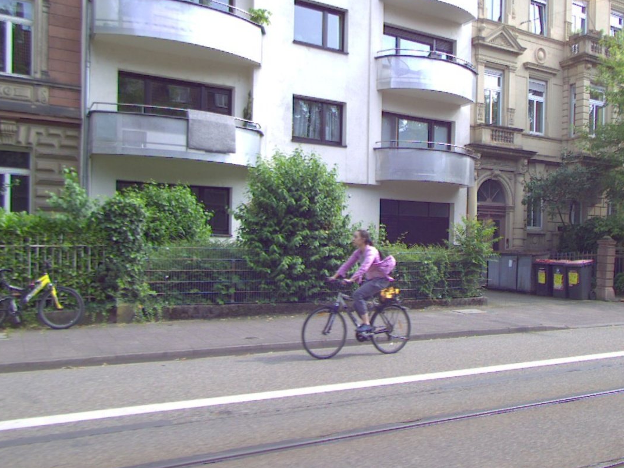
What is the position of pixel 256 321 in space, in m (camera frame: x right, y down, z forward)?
(-0.98, 1.50, 10.40)

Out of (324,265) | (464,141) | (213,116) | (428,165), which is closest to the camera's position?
(324,265)

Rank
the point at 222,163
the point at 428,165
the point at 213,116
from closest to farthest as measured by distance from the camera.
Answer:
the point at 213,116 → the point at 222,163 → the point at 428,165

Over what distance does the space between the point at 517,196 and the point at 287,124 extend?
32.9 feet

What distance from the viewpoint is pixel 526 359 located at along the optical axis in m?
7.49

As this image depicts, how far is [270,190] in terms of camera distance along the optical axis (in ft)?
38.2

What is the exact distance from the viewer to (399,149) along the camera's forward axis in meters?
18.7

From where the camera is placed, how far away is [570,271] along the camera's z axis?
633 inches

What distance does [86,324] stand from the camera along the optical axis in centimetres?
959

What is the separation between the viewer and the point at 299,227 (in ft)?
37.7

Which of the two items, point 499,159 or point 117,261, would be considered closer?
point 117,261

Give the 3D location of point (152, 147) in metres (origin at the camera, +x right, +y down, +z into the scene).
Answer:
(-4.00, -2.08, 14.96)

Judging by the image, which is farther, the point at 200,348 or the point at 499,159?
the point at 499,159

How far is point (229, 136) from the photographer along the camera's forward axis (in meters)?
15.8

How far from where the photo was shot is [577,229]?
2143cm

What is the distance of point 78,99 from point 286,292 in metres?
7.92

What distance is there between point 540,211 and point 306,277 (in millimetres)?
15247

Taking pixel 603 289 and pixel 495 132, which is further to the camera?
pixel 495 132

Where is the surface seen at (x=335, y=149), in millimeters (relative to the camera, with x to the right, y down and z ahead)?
(763, -2590, 18554)

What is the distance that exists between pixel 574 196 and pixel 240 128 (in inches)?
470

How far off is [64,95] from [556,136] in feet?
60.8

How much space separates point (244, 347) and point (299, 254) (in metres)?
3.65

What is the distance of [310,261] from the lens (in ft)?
39.8
